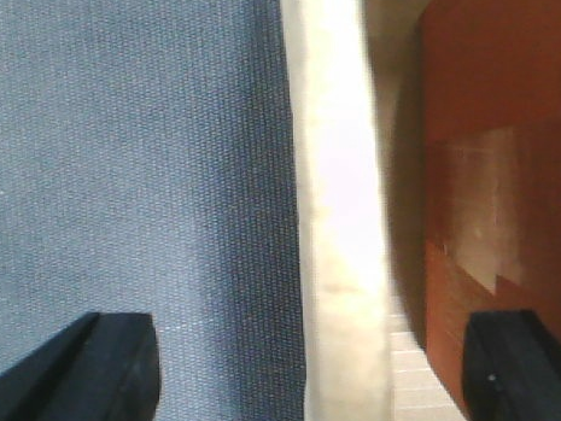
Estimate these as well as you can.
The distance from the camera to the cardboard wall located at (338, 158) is 7 cm.
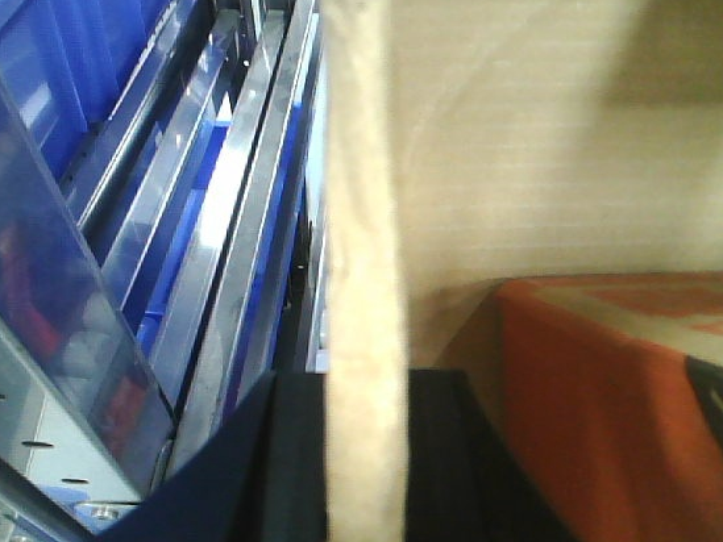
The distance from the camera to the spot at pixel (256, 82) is 73 cm.
